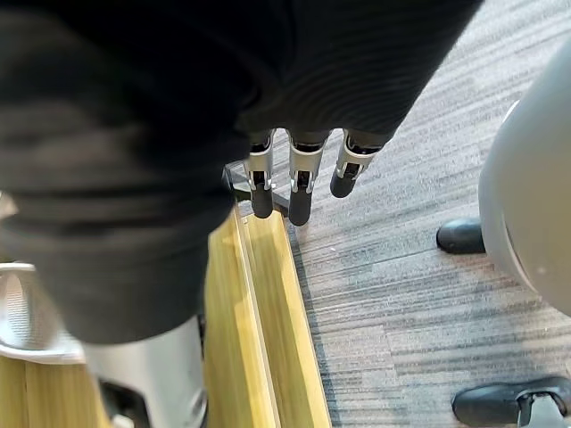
Find the distance between the spot at <382, 320> and the camera. Answer in cm. -> 56
Find the distance between the spot at <342, 403> and the camera. Answer in cm. -> 58
Find the distance between the spot at <269, 382> and the camera. Answer in cm. -> 38
Find the distance between the spot at <446, 126> and the camera. Answer in cm. -> 54
Find the distance between the spot at <25, 117> and the camera. Answer in cm. -> 4
Find the distance between the spot at <242, 98> and the camera. Answer in cm. -> 5
